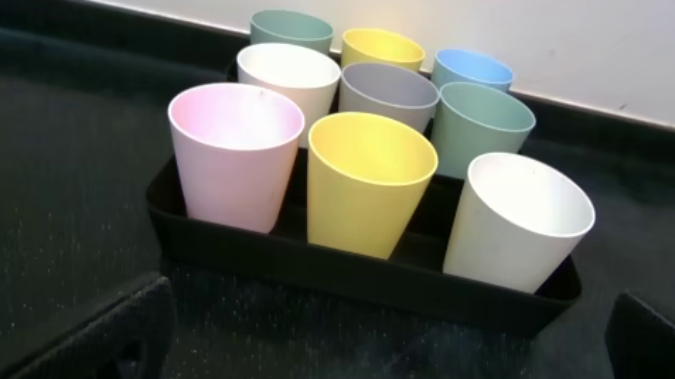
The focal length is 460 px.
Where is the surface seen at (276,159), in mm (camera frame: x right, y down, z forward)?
(-34, -17, 260)

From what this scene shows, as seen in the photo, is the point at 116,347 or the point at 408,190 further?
the point at 408,190

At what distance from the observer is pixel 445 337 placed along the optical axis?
0.274 meters

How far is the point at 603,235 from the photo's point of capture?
39.0 centimetres

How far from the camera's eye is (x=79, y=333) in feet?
0.250

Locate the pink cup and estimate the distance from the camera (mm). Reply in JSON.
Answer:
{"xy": [235, 156], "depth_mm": 245}

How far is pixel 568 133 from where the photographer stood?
0.494 meters

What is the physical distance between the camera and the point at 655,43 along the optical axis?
0.441 metres

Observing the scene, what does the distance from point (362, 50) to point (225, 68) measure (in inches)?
5.87

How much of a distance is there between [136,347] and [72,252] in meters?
0.227

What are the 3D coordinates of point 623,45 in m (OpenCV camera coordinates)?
(0.295, -0.148, 0.446)

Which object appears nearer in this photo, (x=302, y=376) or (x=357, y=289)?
(x=302, y=376)

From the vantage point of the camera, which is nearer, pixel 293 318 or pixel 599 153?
pixel 293 318

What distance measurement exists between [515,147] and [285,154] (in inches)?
7.11

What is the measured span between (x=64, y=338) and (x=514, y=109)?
352 millimetres

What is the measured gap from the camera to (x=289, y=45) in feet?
1.177

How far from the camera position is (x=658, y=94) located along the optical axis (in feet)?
1.544

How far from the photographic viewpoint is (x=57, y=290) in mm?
259
